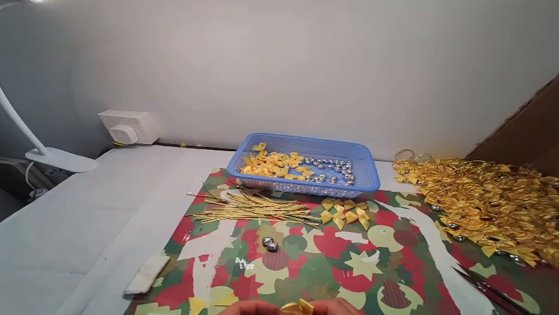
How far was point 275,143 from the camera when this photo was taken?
53.5 centimetres

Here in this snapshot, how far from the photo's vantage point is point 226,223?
34.6 cm

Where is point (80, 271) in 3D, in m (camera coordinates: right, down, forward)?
(-0.247, 0.188, 0.272)

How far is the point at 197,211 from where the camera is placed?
0.364 meters

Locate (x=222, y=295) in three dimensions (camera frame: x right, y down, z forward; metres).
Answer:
(-0.067, 0.217, 0.250)

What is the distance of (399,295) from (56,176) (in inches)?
26.15

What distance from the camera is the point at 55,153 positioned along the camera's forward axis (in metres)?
0.470

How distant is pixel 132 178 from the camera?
43.9cm

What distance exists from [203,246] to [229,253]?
0.132 ft

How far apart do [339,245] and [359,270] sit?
4.9 centimetres

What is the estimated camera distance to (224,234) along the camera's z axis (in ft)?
1.073

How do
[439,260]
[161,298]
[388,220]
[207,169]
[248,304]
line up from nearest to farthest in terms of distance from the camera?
[248,304] < [161,298] < [439,260] < [388,220] < [207,169]

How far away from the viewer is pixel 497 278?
0.284 meters

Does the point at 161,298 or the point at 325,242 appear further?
the point at 325,242

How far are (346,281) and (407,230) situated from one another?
0.159 m

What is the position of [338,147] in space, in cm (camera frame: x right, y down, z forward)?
(13.7, -3.0, 51.9)

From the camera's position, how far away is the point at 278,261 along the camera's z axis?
0.292 meters

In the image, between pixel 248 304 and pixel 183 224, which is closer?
pixel 248 304

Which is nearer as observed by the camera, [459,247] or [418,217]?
[459,247]

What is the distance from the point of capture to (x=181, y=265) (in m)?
0.281

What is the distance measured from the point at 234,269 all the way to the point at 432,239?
314 mm

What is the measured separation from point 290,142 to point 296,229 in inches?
10.68

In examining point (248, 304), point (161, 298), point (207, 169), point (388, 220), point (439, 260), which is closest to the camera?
point (248, 304)
